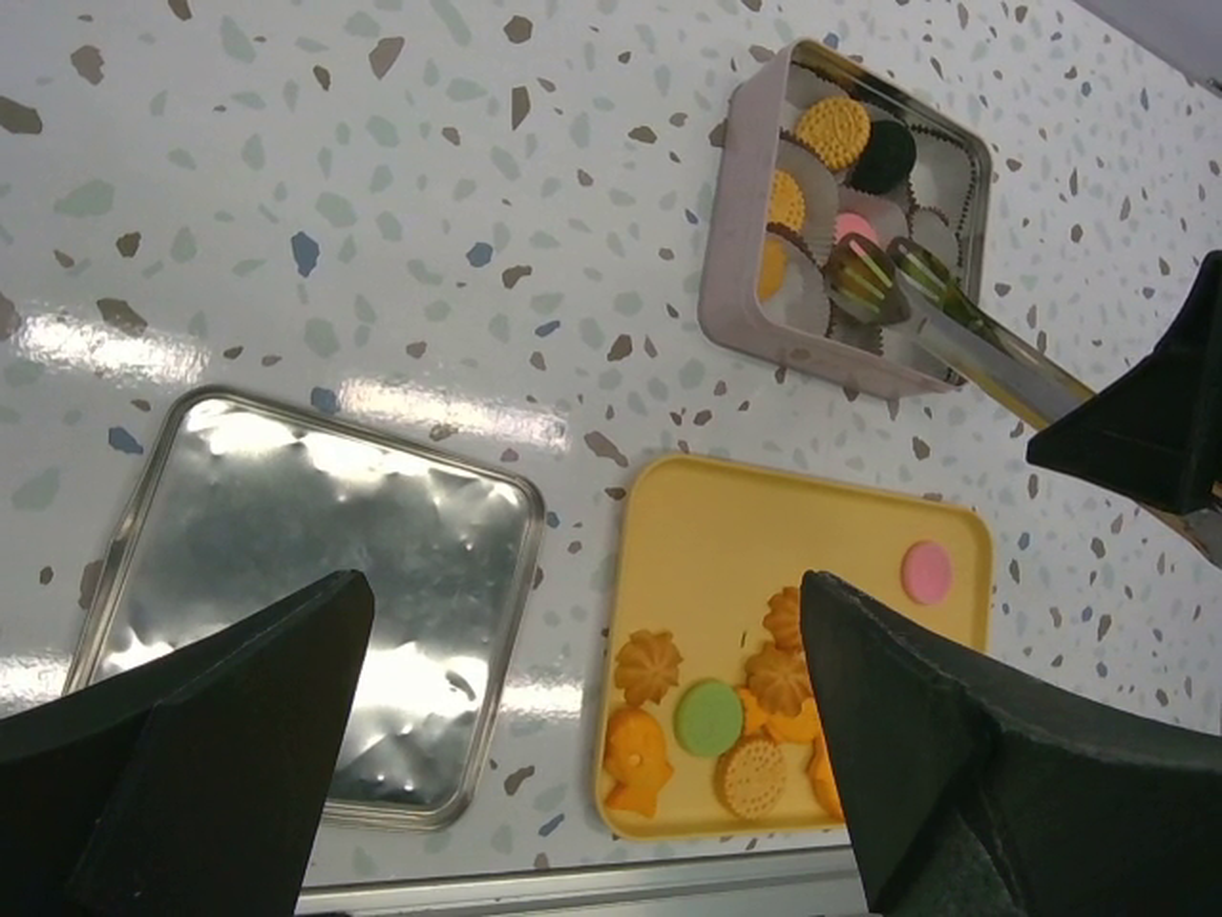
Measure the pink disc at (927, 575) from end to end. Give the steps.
Actual span ~ 4.4 cm
Opposite edges: (927, 541), (927, 604)
Span in pixels = 604 - 541 = 63 px
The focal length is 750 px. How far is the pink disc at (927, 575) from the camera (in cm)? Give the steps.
Distance from the camera = focal length * actual span / span in pixels = 750 * 4.4 / 63 = 52.4 cm
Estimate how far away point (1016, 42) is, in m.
0.61
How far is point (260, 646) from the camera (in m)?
0.10
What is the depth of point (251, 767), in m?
0.10
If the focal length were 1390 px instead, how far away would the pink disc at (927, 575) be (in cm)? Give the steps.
Distance from the camera = focal length * actual span / span in pixels = 1390 * 4.4 / 63 = 97.1 cm
